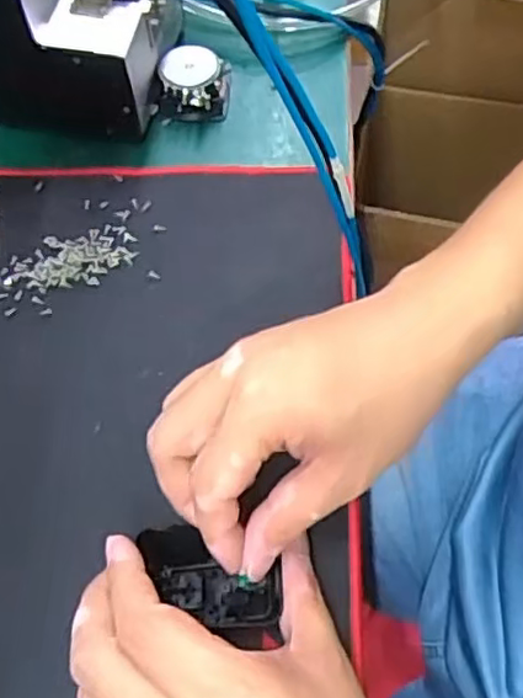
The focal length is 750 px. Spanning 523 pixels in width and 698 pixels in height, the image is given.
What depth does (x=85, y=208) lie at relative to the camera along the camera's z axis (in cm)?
48.2

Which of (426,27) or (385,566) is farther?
(426,27)

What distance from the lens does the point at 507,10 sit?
809 mm

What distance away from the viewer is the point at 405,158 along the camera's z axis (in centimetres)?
100.3

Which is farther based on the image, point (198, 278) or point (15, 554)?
point (198, 278)

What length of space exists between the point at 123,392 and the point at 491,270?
21.2 centimetres

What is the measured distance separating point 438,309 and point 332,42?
1.036 ft

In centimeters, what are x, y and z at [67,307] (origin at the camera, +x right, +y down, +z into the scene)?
(-11.7, -2.6, 45.5)

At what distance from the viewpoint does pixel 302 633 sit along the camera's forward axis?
34.1 cm

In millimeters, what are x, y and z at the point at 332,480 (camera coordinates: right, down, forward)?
(30, 55, 320)

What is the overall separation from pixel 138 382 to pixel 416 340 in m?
0.178

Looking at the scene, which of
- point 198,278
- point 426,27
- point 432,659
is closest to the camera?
point 198,278

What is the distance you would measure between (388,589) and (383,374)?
1.010 feet

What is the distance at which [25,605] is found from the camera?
385 millimetres

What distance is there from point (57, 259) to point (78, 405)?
10.1 centimetres

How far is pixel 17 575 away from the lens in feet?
1.283

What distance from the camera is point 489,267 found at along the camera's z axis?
0.346m

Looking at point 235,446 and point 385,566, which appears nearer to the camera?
point 235,446

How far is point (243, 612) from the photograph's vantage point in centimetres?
36.8

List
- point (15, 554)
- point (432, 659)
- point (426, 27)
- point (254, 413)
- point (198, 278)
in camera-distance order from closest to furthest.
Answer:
1. point (254, 413)
2. point (15, 554)
3. point (198, 278)
4. point (432, 659)
5. point (426, 27)

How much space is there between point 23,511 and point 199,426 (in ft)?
0.433

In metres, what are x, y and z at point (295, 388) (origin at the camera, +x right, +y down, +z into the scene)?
(0.014, 0.015, 0.304)

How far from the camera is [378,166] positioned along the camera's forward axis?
101.8 centimetres
